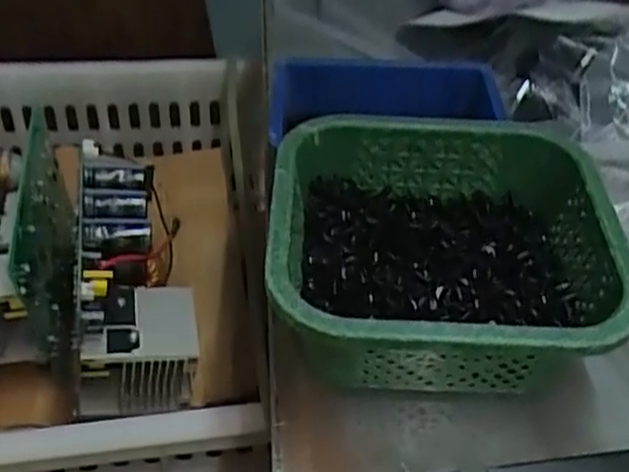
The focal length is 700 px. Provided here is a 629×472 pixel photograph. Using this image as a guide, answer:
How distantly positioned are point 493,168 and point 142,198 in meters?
0.230

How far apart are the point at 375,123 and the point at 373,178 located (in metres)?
0.032

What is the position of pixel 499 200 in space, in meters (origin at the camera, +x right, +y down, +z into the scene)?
(0.107, -0.020, 0.405)

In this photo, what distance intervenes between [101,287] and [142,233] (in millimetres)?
53

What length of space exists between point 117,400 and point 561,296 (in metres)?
0.287

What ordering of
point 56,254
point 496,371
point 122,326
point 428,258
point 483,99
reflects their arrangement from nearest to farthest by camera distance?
1. point 496,371
2. point 428,258
3. point 122,326
4. point 483,99
5. point 56,254

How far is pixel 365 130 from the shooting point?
1.320ft

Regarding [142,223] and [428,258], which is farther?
[142,223]

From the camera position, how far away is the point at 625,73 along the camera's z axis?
0.433 meters

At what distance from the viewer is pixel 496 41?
51.7 centimetres

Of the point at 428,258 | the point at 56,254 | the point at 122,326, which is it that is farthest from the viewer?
the point at 56,254

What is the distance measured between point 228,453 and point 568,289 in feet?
0.855

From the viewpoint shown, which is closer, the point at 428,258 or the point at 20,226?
the point at 428,258

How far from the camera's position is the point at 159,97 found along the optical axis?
0.771 meters

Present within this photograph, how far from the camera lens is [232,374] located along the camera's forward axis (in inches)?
18.77

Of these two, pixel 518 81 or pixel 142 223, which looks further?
pixel 518 81

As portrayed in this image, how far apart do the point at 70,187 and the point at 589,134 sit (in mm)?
458

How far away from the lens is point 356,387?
1.121 feet

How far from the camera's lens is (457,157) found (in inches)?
15.71

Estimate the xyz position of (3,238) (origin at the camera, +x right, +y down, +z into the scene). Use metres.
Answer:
(-0.193, 0.002, 0.433)

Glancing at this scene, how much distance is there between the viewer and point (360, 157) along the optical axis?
1.333 ft

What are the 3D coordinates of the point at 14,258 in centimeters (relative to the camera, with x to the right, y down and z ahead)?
(-17.9, 1.3, 41.5)

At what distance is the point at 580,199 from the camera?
0.366m
